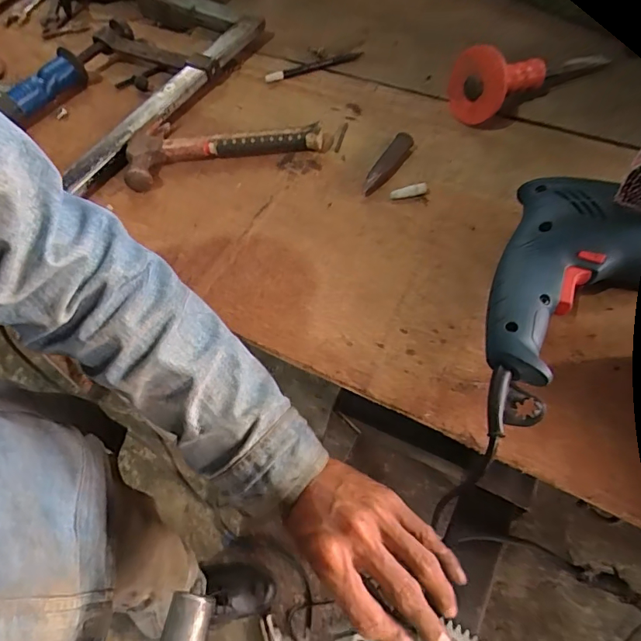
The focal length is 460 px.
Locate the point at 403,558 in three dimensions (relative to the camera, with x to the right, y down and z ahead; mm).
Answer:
(53, 153, 294)

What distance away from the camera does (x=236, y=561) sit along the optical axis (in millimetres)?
1135

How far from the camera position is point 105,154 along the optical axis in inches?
19.44

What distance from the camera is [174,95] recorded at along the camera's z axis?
1.759ft

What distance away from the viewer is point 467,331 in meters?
0.379

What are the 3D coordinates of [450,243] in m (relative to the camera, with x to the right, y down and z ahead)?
(0.123, -0.073, 0.433)

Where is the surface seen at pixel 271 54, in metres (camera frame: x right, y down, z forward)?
(-0.066, -0.354, 0.608)

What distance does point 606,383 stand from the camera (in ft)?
1.149

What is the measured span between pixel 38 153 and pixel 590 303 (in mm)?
423

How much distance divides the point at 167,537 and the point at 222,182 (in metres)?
0.422

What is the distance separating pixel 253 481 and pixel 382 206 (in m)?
0.289

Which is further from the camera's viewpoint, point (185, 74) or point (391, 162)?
point (185, 74)

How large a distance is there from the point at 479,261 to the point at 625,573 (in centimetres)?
112.4

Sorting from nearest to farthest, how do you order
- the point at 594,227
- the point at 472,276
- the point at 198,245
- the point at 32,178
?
1. the point at 32,178
2. the point at 594,227
3. the point at 472,276
4. the point at 198,245

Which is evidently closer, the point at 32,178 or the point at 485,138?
the point at 32,178

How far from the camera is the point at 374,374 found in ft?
1.184

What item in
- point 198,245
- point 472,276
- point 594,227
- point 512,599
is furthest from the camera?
point 512,599

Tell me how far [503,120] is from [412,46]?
20.7cm

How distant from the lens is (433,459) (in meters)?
0.425

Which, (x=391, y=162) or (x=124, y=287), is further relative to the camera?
(x=391, y=162)

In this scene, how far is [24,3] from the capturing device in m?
0.737

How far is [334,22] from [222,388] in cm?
55.7

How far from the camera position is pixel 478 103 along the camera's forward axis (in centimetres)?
49.7
